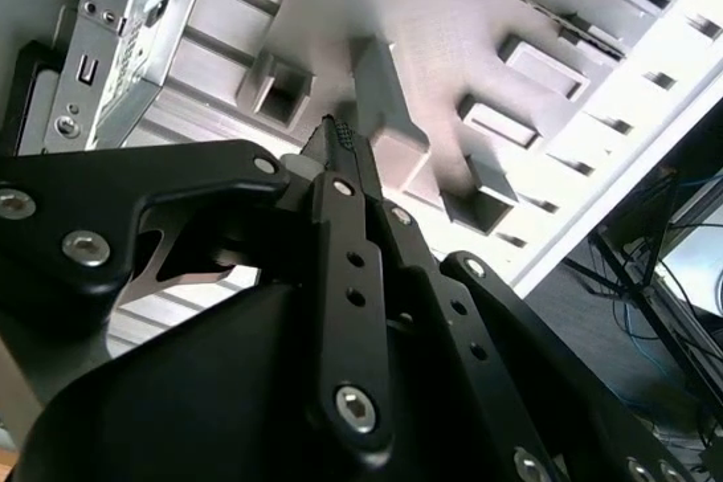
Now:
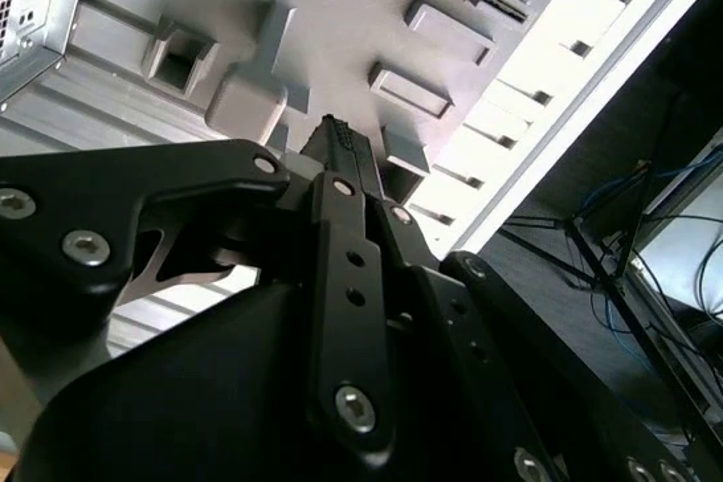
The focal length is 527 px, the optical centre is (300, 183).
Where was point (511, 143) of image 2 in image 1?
[589, 170]
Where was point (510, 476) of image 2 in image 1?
on the gripper
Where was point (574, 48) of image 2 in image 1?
[657, 80]
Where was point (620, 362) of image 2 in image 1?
[636, 366]
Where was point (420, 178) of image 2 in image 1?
[509, 207]
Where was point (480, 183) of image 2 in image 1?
[554, 208]
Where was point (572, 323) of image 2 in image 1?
[591, 329]
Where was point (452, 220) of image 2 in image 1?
[524, 243]
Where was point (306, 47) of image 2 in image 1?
[401, 80]
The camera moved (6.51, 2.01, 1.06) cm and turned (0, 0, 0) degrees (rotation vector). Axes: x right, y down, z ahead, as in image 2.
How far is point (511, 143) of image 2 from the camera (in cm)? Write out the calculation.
In image 1: (589, 170)
Lens distortion: small
Without the rotation = (589, 170) rotated by (0, 0, 0) degrees = (589, 170)
Shift in x = 589 − 511 = 78 px
Pixels from centre = 589 − 300 = 289 px
Depth = (focal length × move right − pixels from centre × move ahead) ÷ shift = (527 × 6.51 − 289 × 1.06) ÷ 78 = (3430.77 − 306.34) ÷ 78 = 3124.43 ÷ 78 = 40.1 cm
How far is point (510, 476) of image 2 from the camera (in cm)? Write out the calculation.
In image 1: it moves with the camera, so can't triangulate
Depth by eye ≈ 6.4 cm
